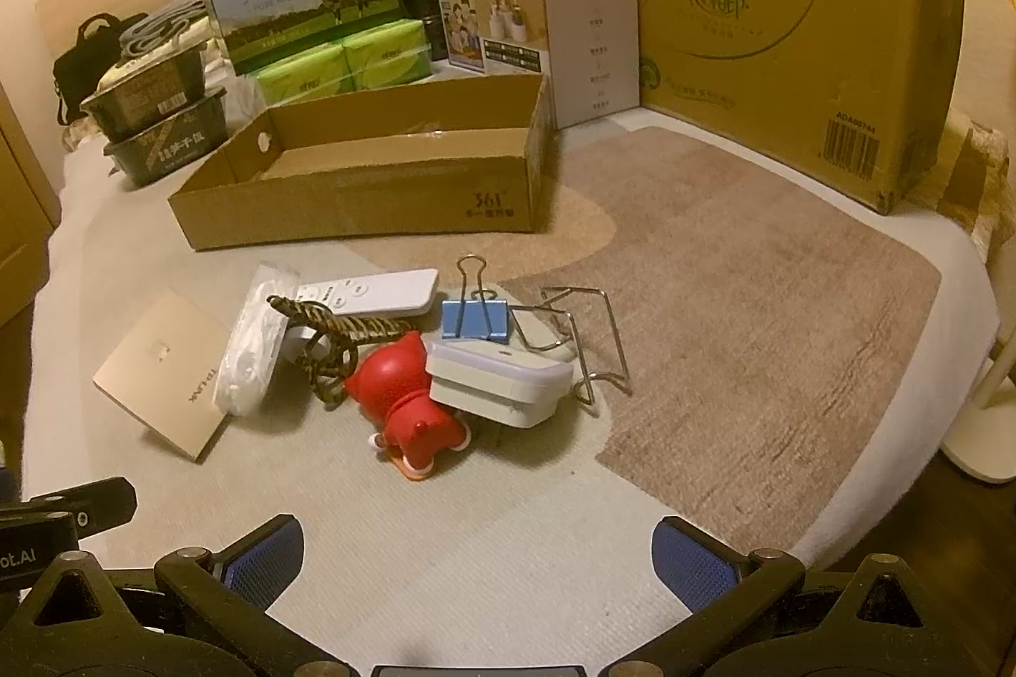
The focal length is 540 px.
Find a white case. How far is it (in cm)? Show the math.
Pixel: (497, 383)
Edge pixels: (426, 364), (558, 399)
Apparent size = √((558 − 426)² + (399 − 364)²) = 137 px
True size ≈ 6.5 cm
Distance from the camera = focal length × true size / apparent size = 540 × 6.5 / 137 = 25.6 cm
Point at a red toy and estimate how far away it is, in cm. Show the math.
Pixel: (390, 386)
Edge pixels: (375, 351), (433, 462)
Apparent size = √((433 − 375)² + (462 − 351)²) = 125 px
True size ≈ 6.7 cm
Distance from the camera = focal length × true size / apparent size = 540 × 6.7 / 125 = 28.9 cm
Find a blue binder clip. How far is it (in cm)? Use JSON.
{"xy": [469, 318], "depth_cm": 33.2}
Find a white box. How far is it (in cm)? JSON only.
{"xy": [560, 18], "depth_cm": 43.7}
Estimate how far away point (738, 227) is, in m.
0.382
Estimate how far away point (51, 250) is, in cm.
60.1
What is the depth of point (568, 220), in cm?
41.0
